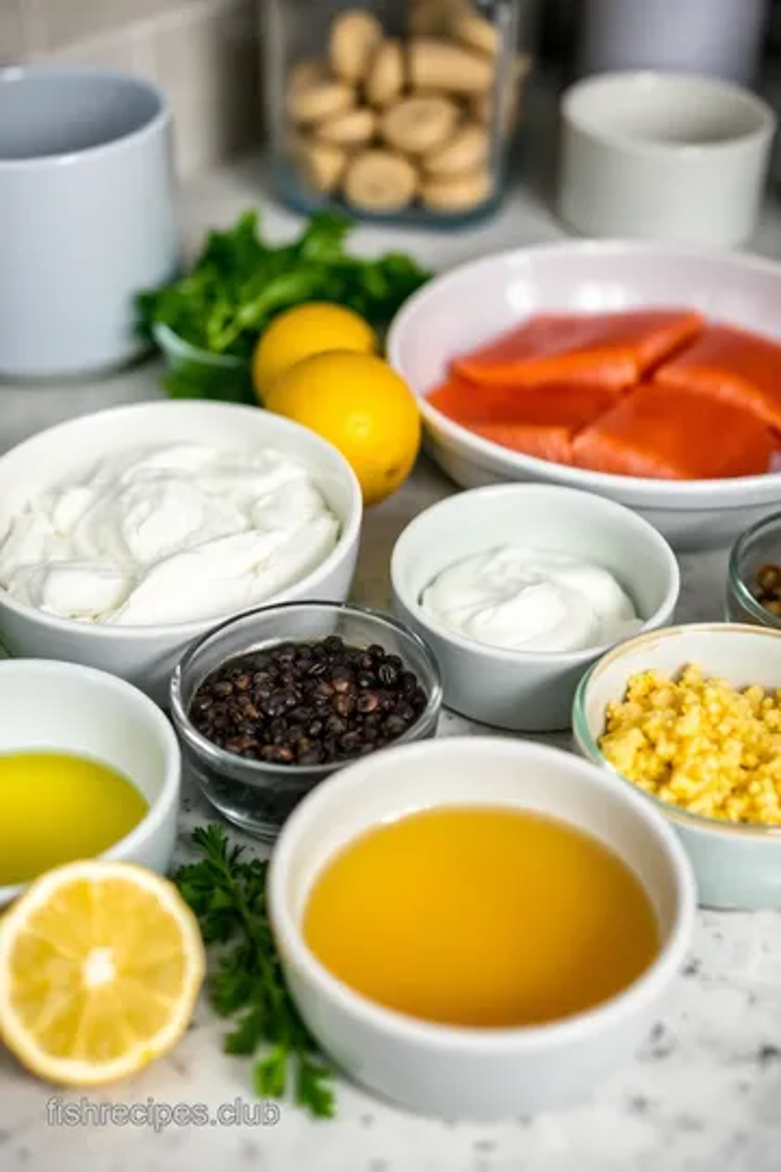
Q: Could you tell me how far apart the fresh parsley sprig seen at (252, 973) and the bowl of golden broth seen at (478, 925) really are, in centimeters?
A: About 7.2 cm apart.
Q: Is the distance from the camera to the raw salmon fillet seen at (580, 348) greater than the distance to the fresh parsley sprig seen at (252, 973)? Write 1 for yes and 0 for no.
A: 1
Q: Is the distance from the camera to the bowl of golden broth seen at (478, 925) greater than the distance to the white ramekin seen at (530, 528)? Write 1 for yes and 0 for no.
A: 0
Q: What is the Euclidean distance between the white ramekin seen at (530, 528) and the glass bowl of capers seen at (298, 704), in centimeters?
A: Straight line: 14.2 cm.
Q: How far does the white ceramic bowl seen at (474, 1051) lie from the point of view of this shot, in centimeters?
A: 64.2 cm or so.
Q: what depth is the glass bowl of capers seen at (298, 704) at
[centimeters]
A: The camera is 76.0 cm from the glass bowl of capers seen at (298, 704).
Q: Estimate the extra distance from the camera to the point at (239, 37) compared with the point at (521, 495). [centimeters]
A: By about 32.1 cm.
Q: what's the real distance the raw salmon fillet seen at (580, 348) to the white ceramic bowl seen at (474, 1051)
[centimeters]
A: Best guess: 41.5 cm.
